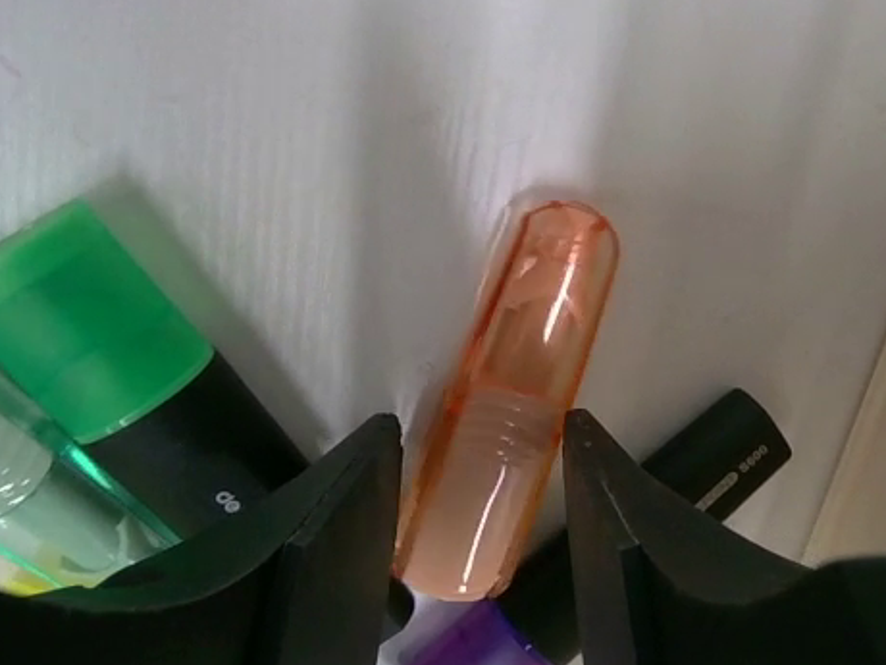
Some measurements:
**Question:** Let me know the depth of the orange highlighter. [centimetres]
**Answer:** roughly 14.7 centimeters

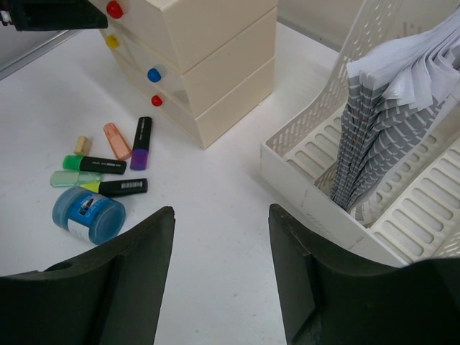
**Question:** Let me know the depth of the red knob at (117, 11). [centimetres]
**Answer:** roughly 33.1 centimeters

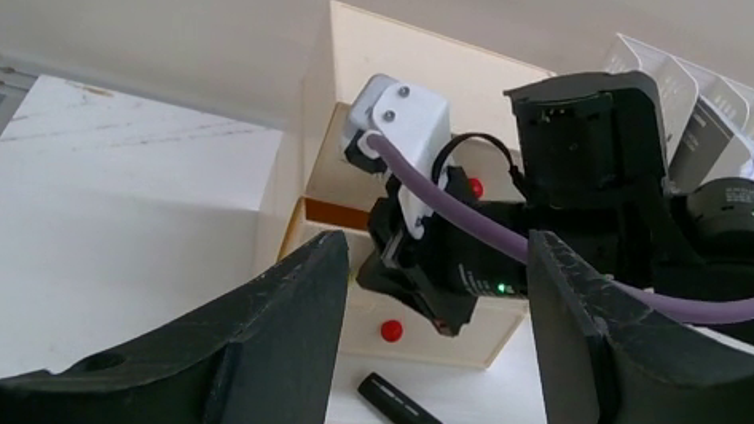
**Question:** Let me know the depth of the red knob at (391, 329). [centimetres]
**Answer:** roughly 52.9 centimeters

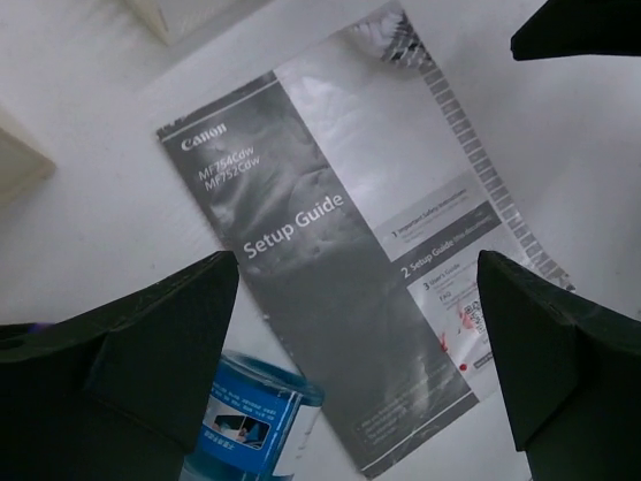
**Question:** Let me know the depth of the booklet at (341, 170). [centimetres]
**Answer:** roughly 31.4 centimeters

